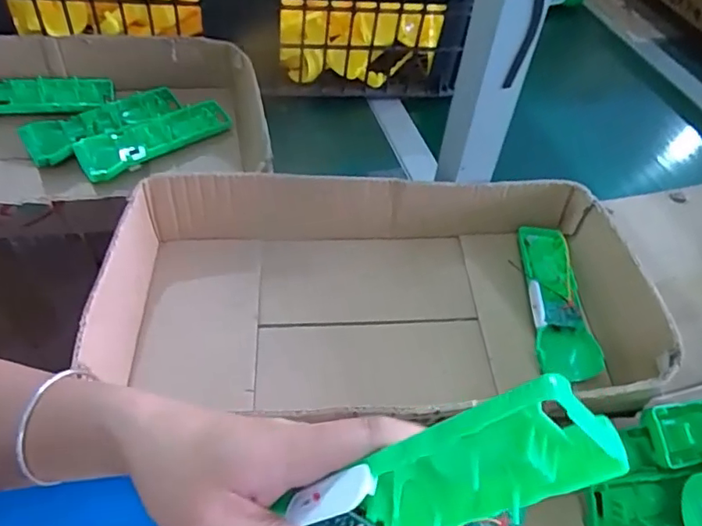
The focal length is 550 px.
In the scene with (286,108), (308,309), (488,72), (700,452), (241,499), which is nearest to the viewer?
(241,499)

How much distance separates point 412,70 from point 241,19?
0.240 m

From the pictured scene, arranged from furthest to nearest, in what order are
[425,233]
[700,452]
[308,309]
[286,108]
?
[286,108] > [425,233] > [308,309] > [700,452]

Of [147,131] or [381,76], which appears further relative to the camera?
[381,76]

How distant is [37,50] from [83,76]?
4.9 cm

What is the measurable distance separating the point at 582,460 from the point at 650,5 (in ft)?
3.502

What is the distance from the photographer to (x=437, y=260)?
0.540 meters

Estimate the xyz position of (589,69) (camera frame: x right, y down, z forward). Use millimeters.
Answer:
(466, -377, 1090)

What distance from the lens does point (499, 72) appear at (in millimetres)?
447

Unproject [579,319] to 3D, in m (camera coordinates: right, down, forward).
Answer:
(0.192, 0.048, 0.460)

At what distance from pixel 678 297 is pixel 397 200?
28.5 cm

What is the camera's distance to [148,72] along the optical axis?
0.633 metres

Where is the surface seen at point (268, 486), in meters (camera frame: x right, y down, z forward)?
(-0.032, 0.088, 0.209)

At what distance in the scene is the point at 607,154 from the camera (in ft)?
4.168

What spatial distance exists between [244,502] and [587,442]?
0.415 feet

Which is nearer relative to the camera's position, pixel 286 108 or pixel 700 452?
pixel 700 452

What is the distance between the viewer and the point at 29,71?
60.0cm

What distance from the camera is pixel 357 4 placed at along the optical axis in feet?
2.111

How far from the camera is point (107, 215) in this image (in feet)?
1.650

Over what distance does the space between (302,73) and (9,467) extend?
1.883ft

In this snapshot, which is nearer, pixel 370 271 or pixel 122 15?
pixel 370 271

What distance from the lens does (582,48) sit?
3.418 feet

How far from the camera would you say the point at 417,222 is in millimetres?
543
